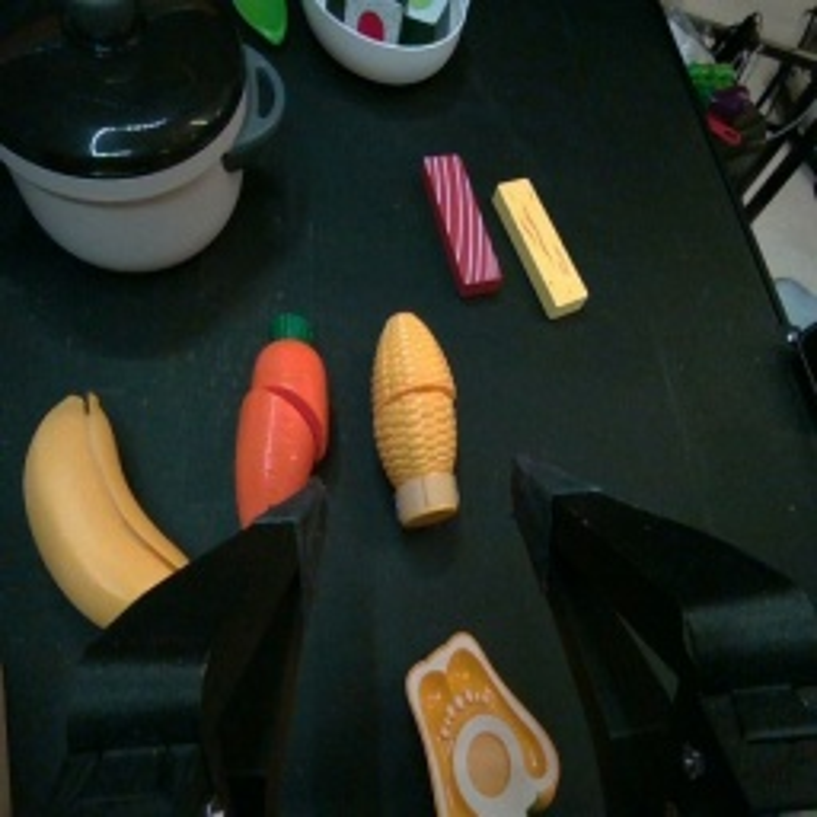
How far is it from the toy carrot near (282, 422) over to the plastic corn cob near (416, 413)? About 2.2 inches.
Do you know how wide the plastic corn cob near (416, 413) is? About 1.4 inches.
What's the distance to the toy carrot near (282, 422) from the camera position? About 7.9 inches.
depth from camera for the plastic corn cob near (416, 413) About 8.4 inches.
